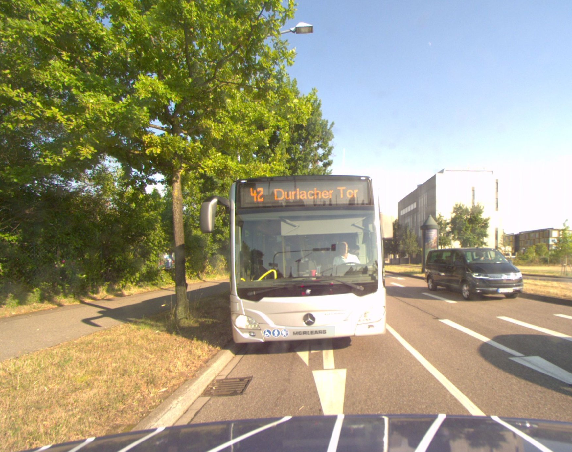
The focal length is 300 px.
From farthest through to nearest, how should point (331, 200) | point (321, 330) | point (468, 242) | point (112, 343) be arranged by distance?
point (468, 242), point (112, 343), point (331, 200), point (321, 330)

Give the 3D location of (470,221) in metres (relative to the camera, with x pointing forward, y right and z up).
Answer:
(44.19, 30.10, 1.02)

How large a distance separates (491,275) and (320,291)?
306 inches

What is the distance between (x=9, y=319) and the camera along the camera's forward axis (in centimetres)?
851

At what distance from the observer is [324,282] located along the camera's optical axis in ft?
15.4

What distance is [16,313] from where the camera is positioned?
359 inches

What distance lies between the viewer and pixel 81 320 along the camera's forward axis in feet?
28.3

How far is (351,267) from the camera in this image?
5480mm

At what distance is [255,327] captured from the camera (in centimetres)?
452

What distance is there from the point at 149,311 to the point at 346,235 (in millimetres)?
7586

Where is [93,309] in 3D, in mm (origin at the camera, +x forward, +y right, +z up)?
(10040, -5609, -2602)

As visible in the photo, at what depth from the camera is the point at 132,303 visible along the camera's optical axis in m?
11.6

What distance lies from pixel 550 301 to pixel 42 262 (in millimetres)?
15866

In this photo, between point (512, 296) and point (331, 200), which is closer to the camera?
point (331, 200)

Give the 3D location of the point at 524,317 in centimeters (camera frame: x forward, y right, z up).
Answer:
(670, 640, -239)

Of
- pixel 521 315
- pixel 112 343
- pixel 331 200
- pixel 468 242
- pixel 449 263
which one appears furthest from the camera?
pixel 468 242

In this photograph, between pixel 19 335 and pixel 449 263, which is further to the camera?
pixel 449 263

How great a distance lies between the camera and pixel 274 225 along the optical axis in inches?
191

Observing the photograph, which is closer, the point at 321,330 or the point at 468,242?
the point at 321,330

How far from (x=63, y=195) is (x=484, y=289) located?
508 inches

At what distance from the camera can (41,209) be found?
10.9 metres

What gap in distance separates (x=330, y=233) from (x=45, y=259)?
31.3 feet

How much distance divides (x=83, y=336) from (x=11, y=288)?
12.8 ft
